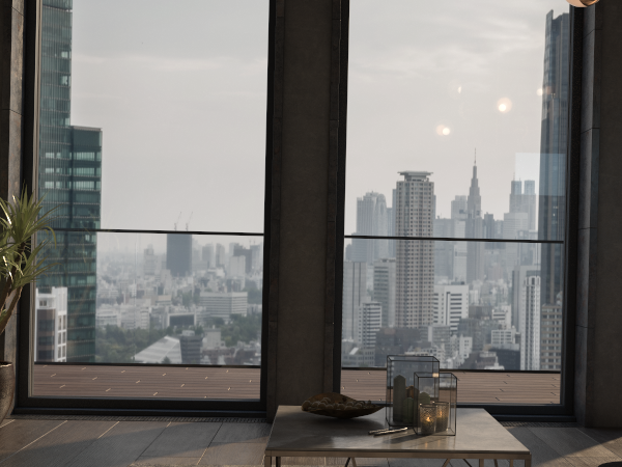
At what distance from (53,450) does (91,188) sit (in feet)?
5.92

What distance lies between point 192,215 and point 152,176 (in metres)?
0.34

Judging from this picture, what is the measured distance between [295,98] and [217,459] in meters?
2.21

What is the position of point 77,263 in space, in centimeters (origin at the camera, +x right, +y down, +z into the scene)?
(-144, 19, 575)

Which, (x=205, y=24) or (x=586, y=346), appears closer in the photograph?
(x=586, y=346)

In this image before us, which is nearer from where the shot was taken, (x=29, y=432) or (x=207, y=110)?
(x=29, y=432)

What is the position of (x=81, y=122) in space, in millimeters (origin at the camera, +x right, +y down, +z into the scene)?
(-1411, -678, 5776)

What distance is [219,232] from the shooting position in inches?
226

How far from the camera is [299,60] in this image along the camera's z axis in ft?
18.1

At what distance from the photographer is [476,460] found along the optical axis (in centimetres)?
445

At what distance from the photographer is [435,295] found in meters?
5.72

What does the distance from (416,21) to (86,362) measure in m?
2.96

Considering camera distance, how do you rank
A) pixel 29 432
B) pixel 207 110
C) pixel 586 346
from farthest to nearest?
pixel 207 110 > pixel 586 346 > pixel 29 432

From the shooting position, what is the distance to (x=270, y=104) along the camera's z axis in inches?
225

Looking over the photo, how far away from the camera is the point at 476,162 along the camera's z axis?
5.74 meters

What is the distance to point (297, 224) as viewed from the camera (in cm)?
548

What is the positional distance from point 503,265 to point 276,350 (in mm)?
1531

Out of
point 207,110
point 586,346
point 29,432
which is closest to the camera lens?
point 29,432

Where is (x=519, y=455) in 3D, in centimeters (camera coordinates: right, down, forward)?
(73, 77, 314)

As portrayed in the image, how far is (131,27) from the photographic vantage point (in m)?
5.79

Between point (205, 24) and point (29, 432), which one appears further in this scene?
point (205, 24)

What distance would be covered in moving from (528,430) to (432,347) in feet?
2.61

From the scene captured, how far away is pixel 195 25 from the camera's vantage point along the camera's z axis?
5.79 metres
